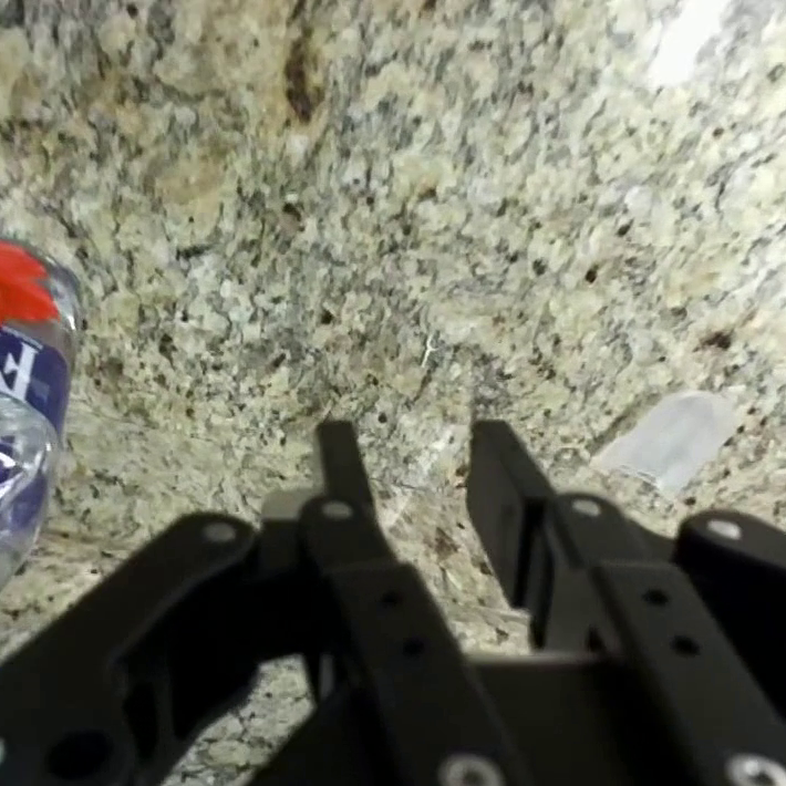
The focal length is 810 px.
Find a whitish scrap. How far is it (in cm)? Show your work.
Location: (671, 441)
Edge pixels: (633, 476), (733, 392)
Span in the image = √((733 - 633)² + (476 - 392)²) = 131 px
True span ≈ 6.4 cm
Distance = focal length · true span / span in the image = 810 · 6.4 / 131 = 39.6 cm
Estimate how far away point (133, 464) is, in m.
0.386
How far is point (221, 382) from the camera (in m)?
0.369
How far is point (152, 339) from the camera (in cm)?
35.2
